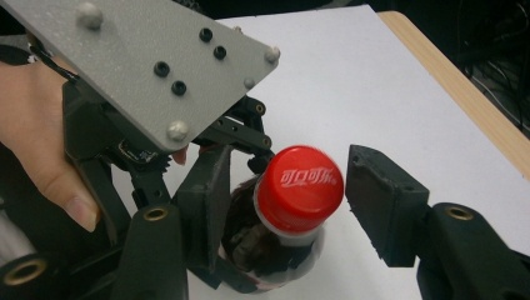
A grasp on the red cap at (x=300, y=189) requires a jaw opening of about 1.4 in.
